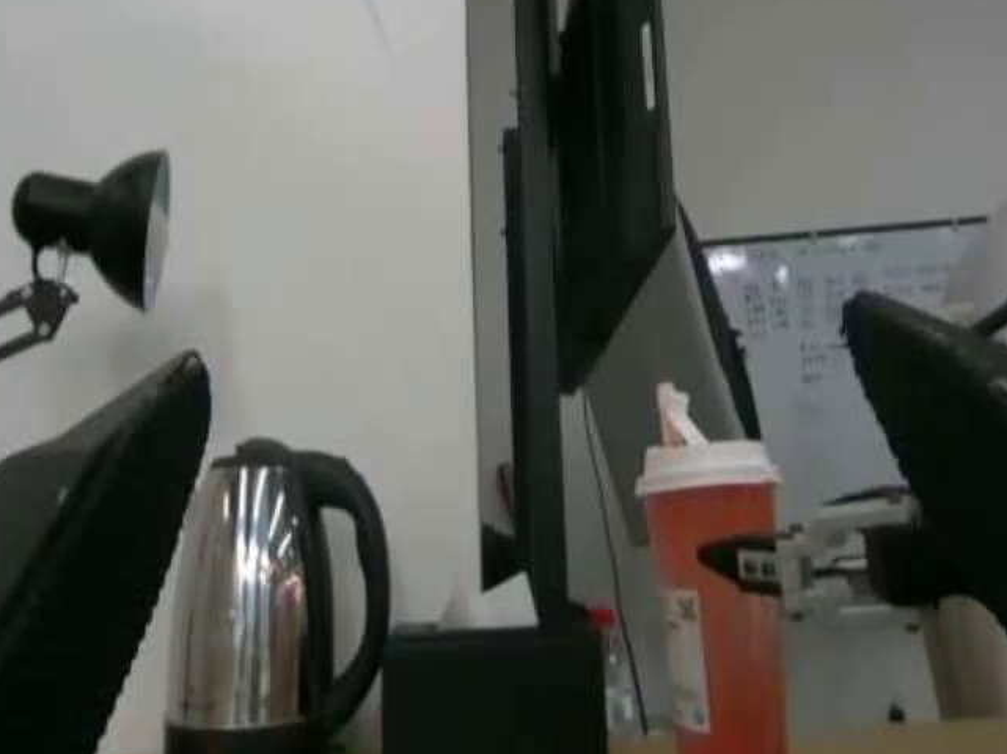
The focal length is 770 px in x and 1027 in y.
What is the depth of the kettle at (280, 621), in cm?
70.2
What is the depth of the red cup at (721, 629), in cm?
43.2
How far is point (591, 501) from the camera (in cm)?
284.7
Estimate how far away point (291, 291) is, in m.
0.89
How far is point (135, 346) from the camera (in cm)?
87.6
